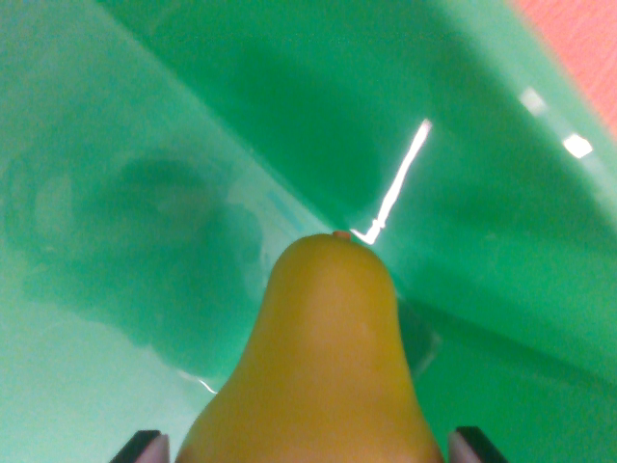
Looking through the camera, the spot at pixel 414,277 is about 22.2 centimetres away.
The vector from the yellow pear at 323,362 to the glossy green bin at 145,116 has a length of 12.3 centimetres.
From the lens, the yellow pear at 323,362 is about 12.4 centimetres away.
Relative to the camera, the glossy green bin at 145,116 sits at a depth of 20.7 centimetres.
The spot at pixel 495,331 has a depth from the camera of 20.9 centimetres.
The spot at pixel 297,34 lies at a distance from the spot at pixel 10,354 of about 14.6 centimetres.
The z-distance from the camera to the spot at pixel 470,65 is 10.8 centimetres.
